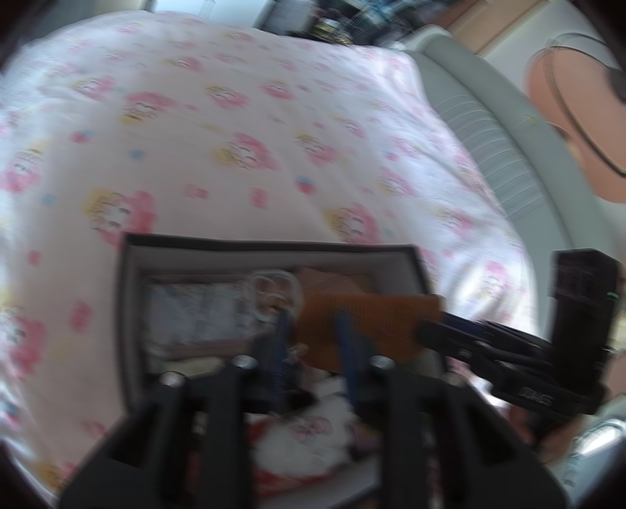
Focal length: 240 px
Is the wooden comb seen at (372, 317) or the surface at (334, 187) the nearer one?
the wooden comb seen at (372, 317)
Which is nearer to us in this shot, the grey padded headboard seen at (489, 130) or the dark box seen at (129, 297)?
the dark box
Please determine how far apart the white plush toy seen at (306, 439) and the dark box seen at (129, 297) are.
0.174 m
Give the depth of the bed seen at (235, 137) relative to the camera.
0.333 m
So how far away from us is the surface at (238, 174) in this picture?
0.308 m
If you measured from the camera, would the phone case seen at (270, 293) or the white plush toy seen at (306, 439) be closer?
the white plush toy
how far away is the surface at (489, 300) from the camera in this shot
0.393 m
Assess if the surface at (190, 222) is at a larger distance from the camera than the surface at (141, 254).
yes
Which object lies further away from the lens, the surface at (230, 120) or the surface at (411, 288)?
the surface at (230, 120)
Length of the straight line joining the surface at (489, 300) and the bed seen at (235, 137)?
0.566 m
